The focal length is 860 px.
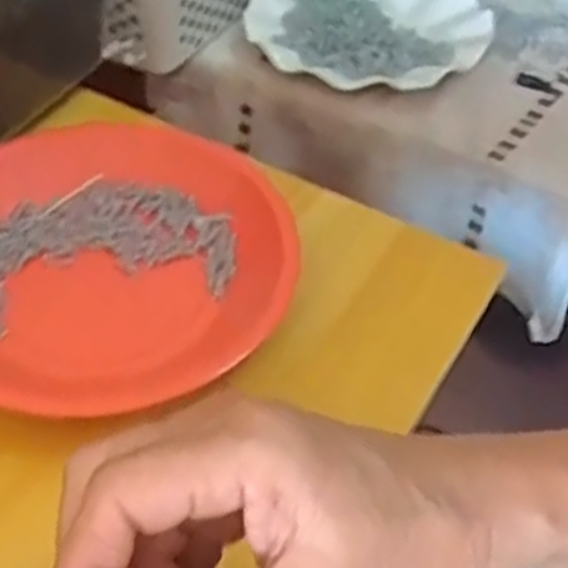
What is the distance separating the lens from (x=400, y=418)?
530mm

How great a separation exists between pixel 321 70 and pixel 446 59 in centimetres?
9.2

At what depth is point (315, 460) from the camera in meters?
0.238

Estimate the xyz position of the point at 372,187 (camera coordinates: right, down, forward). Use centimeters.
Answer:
(6.6, -7.3, 64.9)

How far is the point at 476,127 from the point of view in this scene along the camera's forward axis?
23.33 inches

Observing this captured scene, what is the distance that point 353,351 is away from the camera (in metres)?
0.524

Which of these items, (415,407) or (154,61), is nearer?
(415,407)

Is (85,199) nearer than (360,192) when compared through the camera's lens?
Yes

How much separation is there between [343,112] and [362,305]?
161 mm

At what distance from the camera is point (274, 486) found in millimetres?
233

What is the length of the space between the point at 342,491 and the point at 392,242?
0.879 ft

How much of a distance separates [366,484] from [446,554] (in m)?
0.030

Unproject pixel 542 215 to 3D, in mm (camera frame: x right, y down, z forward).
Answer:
(166, -45, 569)

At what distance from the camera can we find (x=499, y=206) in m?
0.586

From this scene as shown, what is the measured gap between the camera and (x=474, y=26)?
2.158 ft

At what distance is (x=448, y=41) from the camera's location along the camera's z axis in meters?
0.660

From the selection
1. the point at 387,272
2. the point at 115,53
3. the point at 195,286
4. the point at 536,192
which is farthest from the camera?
the point at 115,53

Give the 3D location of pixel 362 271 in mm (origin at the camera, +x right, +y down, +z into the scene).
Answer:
(45, -8, 504)

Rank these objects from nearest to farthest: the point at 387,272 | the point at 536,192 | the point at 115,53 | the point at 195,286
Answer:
the point at 195,286 → the point at 387,272 → the point at 536,192 → the point at 115,53

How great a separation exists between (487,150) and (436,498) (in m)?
0.374

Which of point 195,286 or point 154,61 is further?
point 154,61

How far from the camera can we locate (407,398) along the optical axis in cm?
52.6

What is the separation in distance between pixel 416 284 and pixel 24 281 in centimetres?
21.8
